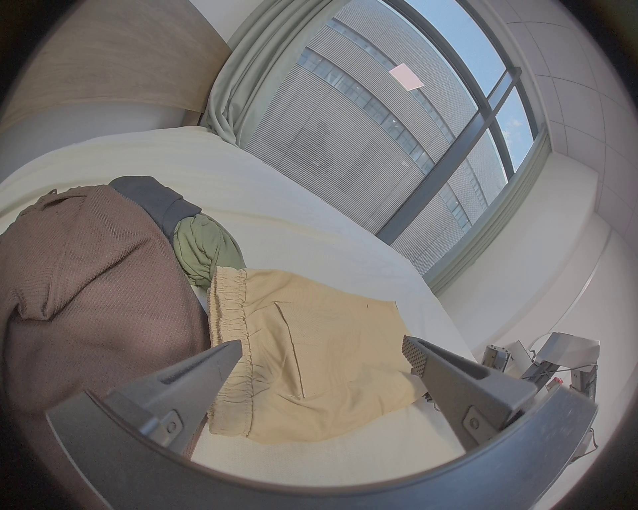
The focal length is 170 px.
camera to the spot at pixel column 171, row 241 distance pls
1: 5.3 cm
2: 16.8 cm
3: 3.0 cm
4: 9.5 cm

2

Find the distance between the spot at pixel column 317, row 231 and the camera.
1: 31.7 cm
2: 56.2 cm
3: 17.9 cm
4: 10.1 cm

2

Calculate the distance from the spot at pixel column 317, row 231 to the spot at pixel column 200, row 240.
1: 40.1 cm
2: 63.8 cm

1

Between the spot at pixel column 450, row 132 and the spot at pixel column 226, row 313, what's closest to the camera?
1: the spot at pixel column 450, row 132
2: the spot at pixel column 226, row 313

2

Estimate the real-world distance between the spot at pixel column 450, row 132 and the spot at pixel column 375, row 271.
1: 314.4 cm
2: 679.7 cm
3: 145.5 cm
4: 1469.0 cm

3

Is the spot at pixel column 297, row 381 set back farther from the camera than the spot at pixel column 200, row 240?
1: Yes
2: No

2

How far do you reckon the spot at pixel column 226, row 313 is from the spot at pixel column 297, row 381?
1: 15.6 cm
2: 9.0 cm

2

What's the depth to the spot at pixel column 375, row 271?
1: 35.8 cm
2: 65.0 cm
3: 19.7 cm
4: 118.0 cm

2

